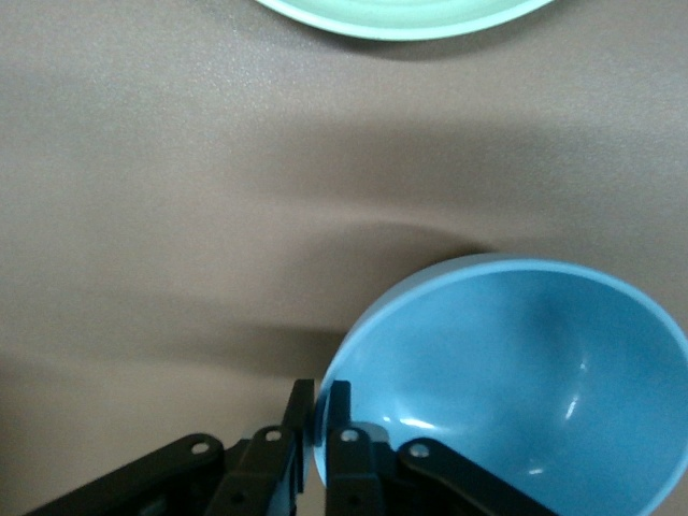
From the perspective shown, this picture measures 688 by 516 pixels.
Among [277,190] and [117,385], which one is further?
[117,385]

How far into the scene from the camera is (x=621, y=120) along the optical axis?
16.3 centimetres

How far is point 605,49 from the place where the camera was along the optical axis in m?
0.155

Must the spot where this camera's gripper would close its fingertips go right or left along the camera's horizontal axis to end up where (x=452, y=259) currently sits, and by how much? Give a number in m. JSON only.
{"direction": "right", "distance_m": 0.055}

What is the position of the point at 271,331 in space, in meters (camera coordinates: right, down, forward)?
(-0.036, 0.032, 0.195)

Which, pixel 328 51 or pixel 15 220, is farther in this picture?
pixel 15 220

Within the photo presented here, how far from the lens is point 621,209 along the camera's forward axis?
17.4 cm

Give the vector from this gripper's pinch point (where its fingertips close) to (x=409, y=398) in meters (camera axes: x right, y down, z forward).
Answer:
(0.040, 0.003, 0.035)

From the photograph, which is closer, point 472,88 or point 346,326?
point 472,88

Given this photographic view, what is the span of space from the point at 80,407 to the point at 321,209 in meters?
0.162

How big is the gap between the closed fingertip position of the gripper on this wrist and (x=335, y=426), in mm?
40

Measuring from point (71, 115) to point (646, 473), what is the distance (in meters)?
0.264

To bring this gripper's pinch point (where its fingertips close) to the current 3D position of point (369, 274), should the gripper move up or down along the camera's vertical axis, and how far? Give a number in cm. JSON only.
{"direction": "up", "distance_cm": 5.7}

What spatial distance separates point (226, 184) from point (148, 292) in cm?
6.4

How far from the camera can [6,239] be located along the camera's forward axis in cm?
18.2

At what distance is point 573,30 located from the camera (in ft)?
0.502

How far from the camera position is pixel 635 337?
0.158 meters

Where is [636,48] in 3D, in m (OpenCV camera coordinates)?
(0.108, -0.080, 0.155)

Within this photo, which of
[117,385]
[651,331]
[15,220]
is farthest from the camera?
[117,385]

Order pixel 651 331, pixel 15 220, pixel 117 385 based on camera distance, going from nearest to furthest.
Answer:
pixel 651 331 → pixel 15 220 → pixel 117 385

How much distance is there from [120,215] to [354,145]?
104mm

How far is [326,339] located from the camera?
0.643ft

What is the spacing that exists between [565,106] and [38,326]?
252mm

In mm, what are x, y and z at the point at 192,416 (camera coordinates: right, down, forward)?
(-79, 78, 211)

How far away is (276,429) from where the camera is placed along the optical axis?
0.399 feet

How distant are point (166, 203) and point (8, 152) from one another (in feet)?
0.217

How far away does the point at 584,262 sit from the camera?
0.597 ft
